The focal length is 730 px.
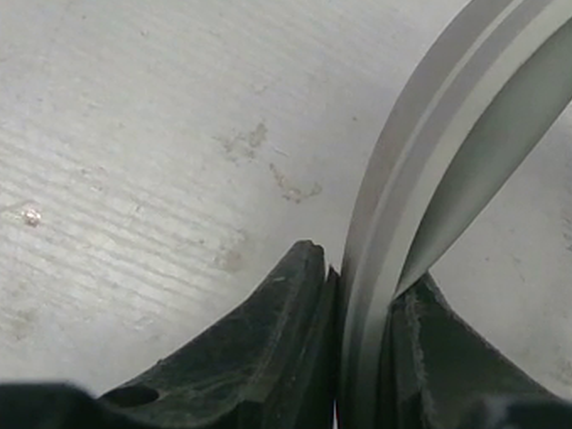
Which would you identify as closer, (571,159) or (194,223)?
(194,223)

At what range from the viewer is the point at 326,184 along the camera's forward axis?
25.9 centimetres

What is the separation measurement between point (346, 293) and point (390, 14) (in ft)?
0.583

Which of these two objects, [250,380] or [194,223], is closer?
[250,380]

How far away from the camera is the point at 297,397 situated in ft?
0.281

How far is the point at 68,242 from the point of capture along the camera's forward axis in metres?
0.241

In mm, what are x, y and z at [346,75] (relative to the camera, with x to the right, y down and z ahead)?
(23, -51, 267)

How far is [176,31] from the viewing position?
25.7 centimetres

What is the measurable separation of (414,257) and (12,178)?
163mm

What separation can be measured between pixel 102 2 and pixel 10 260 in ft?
0.295

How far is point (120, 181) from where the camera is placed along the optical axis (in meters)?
0.247

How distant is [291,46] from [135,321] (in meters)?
0.109

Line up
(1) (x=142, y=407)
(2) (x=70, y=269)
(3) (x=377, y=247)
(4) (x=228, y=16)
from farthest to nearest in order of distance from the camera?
1. (4) (x=228, y=16)
2. (2) (x=70, y=269)
3. (3) (x=377, y=247)
4. (1) (x=142, y=407)

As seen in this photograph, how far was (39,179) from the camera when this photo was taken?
242 mm

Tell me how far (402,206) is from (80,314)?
0.499ft

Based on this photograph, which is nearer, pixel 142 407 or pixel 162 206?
pixel 142 407

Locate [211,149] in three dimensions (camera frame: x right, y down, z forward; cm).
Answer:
(-2.4, -2.2, 25.4)

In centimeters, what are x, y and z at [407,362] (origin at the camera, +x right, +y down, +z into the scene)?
(1.5, 1.7, 8.6)

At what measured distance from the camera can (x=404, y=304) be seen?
0.107m

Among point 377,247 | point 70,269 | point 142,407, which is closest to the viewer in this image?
point 142,407

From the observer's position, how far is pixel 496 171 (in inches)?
4.80

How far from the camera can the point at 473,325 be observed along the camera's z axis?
262mm

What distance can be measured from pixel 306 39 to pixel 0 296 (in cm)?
13.2
